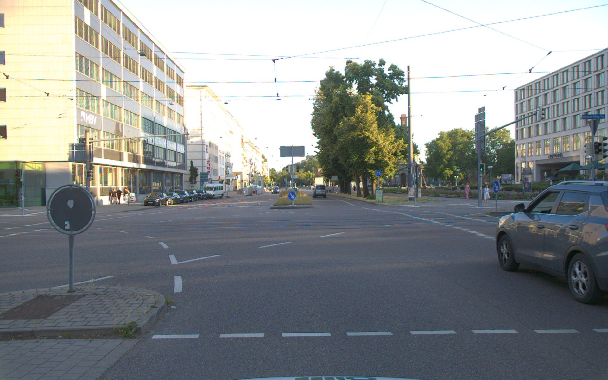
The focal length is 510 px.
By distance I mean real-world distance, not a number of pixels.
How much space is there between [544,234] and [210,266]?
617cm

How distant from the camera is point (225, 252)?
12114 mm

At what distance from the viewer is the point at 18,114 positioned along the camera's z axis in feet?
157

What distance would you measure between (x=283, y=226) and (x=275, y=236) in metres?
4.08

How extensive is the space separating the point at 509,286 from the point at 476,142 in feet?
113

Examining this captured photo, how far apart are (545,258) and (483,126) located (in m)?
32.8

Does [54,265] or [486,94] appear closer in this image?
[54,265]

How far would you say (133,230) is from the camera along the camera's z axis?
1916 centimetres

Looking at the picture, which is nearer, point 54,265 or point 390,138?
point 54,265

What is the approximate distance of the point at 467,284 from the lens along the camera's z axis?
8.25 metres

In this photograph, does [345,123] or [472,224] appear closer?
[472,224]

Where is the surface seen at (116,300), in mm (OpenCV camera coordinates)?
(-2512, 1417, 6683)

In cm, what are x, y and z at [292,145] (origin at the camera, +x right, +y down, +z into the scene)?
(-134, -321, 4182)

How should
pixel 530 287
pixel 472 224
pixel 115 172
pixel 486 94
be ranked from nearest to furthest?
pixel 530 287, pixel 472 224, pixel 486 94, pixel 115 172

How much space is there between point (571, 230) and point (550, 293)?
0.93 meters

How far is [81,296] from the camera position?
700cm

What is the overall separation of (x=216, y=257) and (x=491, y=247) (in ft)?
22.1

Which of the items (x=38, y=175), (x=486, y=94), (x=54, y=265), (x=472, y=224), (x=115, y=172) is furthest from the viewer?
(x=115, y=172)

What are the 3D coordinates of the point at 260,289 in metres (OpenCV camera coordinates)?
(-0.76, 1.52, 7.92)

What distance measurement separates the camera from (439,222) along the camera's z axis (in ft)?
64.2

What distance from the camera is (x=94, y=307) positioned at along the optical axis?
6.35 meters

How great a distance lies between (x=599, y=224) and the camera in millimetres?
6840

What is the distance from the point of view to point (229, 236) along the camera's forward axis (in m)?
15.5
